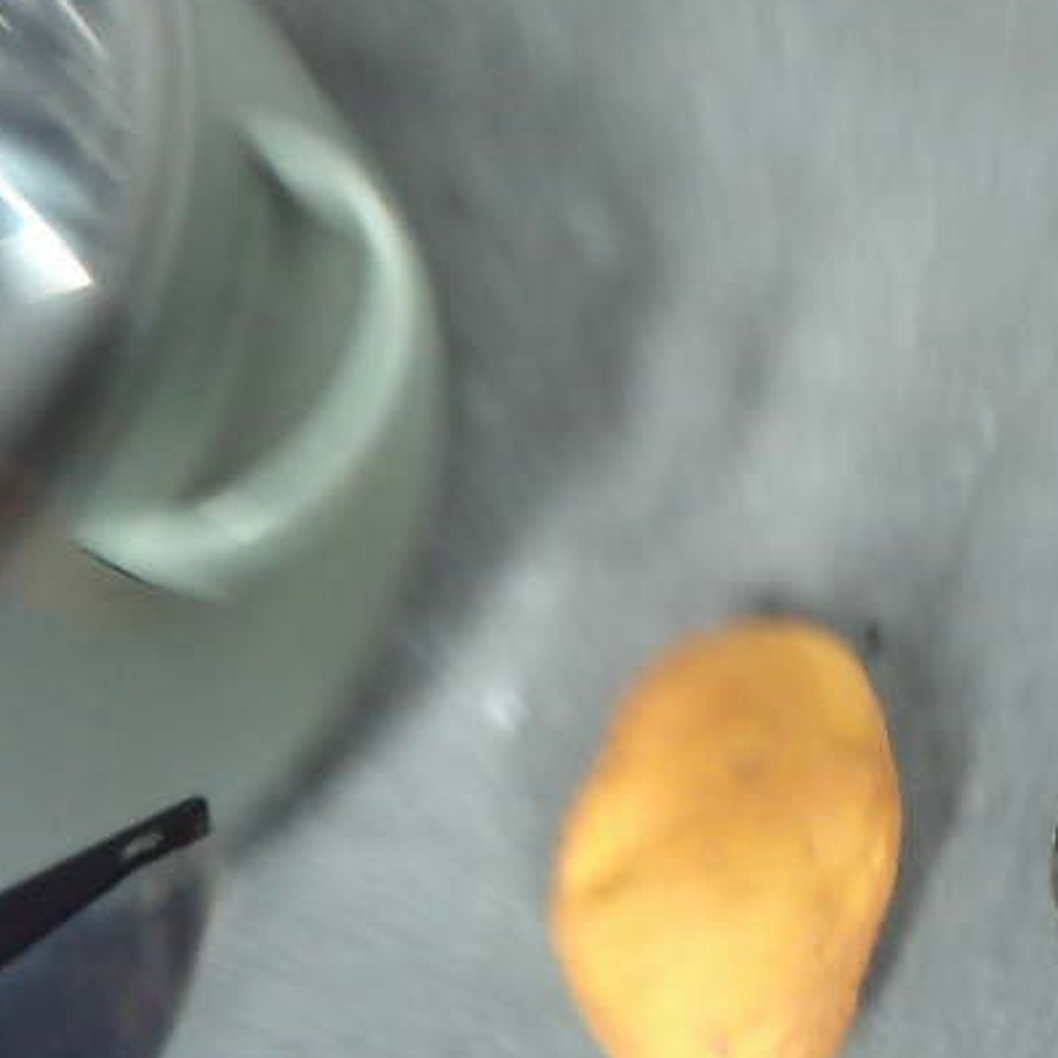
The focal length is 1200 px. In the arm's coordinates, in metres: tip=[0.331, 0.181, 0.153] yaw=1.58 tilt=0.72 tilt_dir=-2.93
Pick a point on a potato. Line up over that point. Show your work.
Potato: at (736, 822)
Spot straight below the gripper: (722, 901)
Offset right in the image ≈ 0.003 m
Offset up in the image ≈ 0.014 m
Image right, in the arm's axes = (cos(yaw), sin(yaw)) = (cos(1.58), sin(1.58)) = (-0.009, 1.000)
Image up, in the arm's axes = (-sin(yaw), cos(yaw)) = (-1.000, -0.009)
Move = offset right × image right + offset up × image up = 0.003 × (-0.009, 1.000) + 0.014 × (-1.000, -0.009) = (-0.014, 0.003) m
Target = tip + move = (0.331, 0.181) + (-0.014, 0.003) = (0.317, 0.184) m
Distance to move = √((-0.014)² + 0.003²) = 0.014 m
Lined up to begin with (within 0.02 m)? 0.014 < 0.02, so yes
